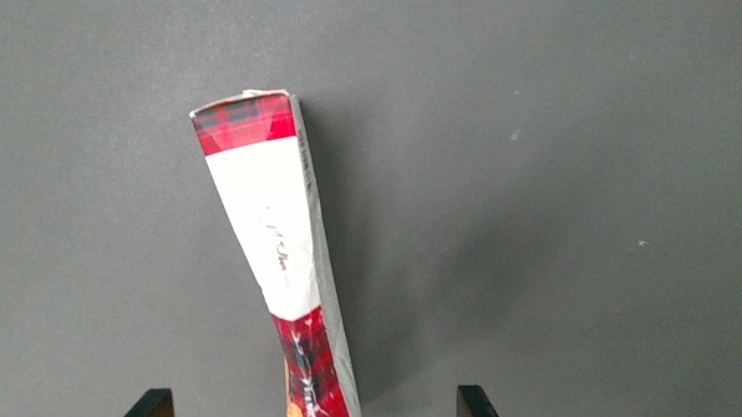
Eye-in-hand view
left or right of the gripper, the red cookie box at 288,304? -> Left.
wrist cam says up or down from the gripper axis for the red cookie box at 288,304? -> Up.
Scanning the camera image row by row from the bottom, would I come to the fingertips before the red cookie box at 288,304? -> Yes.
